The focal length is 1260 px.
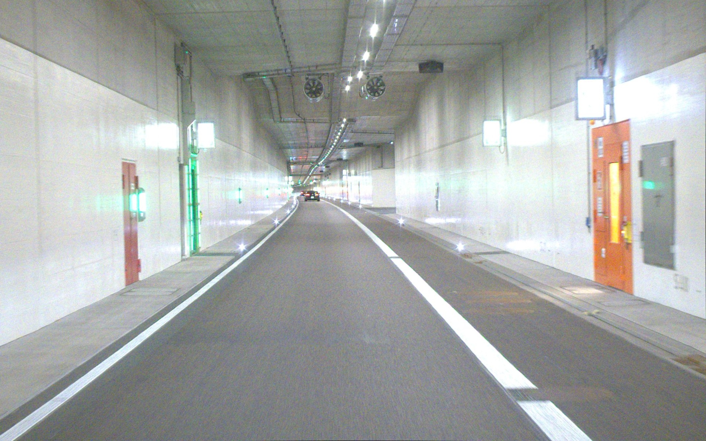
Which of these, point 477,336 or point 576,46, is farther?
point 576,46

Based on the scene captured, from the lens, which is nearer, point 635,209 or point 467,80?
point 635,209

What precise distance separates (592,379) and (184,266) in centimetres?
1519

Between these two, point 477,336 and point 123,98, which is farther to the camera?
point 123,98

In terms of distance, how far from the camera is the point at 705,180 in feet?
47.9

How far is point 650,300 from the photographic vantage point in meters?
17.0

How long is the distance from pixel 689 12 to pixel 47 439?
1024 cm

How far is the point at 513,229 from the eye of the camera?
102 feet

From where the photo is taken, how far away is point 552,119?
25021 mm

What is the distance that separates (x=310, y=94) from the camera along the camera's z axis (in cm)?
5633

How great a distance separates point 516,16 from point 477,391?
16759 millimetres

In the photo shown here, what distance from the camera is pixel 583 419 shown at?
28.0 ft

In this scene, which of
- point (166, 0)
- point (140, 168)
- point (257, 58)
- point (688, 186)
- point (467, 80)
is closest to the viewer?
point (688, 186)

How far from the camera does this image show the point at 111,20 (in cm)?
1827

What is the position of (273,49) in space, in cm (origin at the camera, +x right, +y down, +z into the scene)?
(-186, -401, 3045)

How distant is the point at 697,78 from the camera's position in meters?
14.8

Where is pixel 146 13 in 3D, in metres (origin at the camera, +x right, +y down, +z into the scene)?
(-3.48, -3.45, 21.52)

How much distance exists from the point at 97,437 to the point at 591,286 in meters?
12.7

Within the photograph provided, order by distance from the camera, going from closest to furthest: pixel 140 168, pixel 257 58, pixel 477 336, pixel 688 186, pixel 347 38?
pixel 477 336, pixel 688 186, pixel 140 168, pixel 347 38, pixel 257 58

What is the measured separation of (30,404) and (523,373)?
13.5ft

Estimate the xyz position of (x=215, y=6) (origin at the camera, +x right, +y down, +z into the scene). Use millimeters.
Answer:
(-2468, -3821, 23062)

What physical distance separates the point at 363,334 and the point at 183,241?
12.3 meters

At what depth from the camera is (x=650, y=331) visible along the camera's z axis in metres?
13.7
